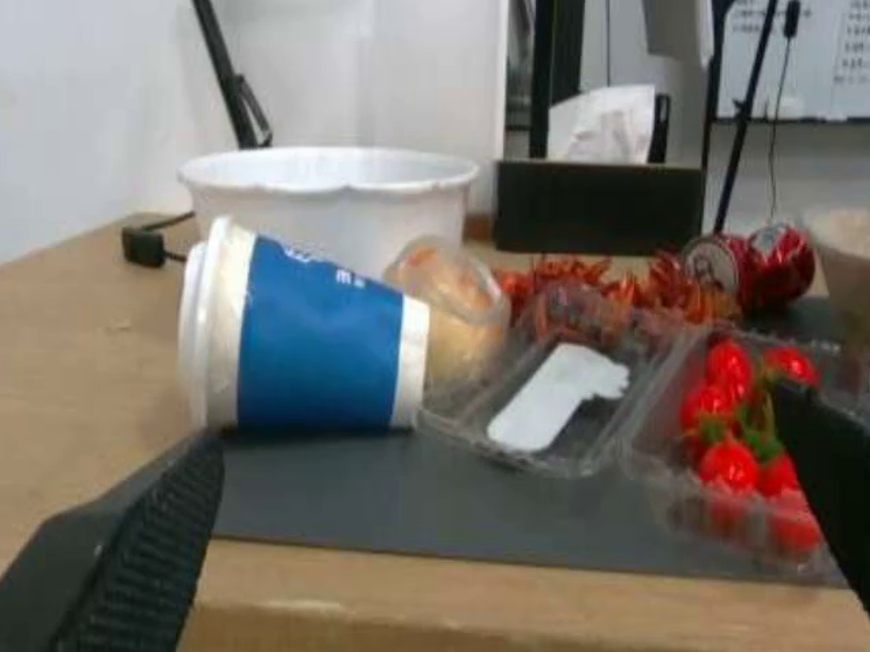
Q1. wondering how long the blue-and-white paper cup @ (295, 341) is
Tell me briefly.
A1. close to 11.7 centimeters

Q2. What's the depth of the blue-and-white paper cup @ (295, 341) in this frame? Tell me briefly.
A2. About 31.7 centimeters from the camera.

